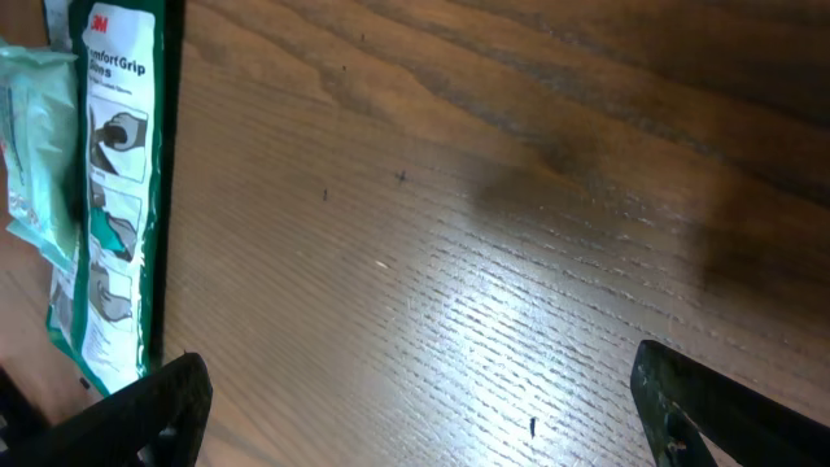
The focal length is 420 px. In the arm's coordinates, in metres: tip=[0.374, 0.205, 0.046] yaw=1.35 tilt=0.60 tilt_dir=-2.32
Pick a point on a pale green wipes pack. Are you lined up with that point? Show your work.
Pale green wipes pack: pixel (39, 82)
Spot straight below the gripper: (494, 316)
Gap right in the picture ≈ -0.254 m
Gap up in the picture ≈ 0.096 m
Picture right, in the arm's axes = (cos(yaw), sin(yaw)) = (cos(1.35), sin(1.35)) = (0.219, 0.976)
Picture up, in the arm's axes = (-sin(yaw), cos(yaw)) = (-0.976, 0.219)
Move = gap right * picture right + gap up * picture up = -0.254 * (0.219, 0.976) + 0.096 * (-0.976, 0.219) = (-0.149, -0.227) m
Goal = tip + move = (0.374, 0.205) + (-0.149, -0.227) = (0.225, -0.022) m
Length of the move = sqrt((-0.149)^2 + (-0.227)^2) = 0.272 m
Lined up (within 0.02 m)? 0.272 >= 0.02, so no
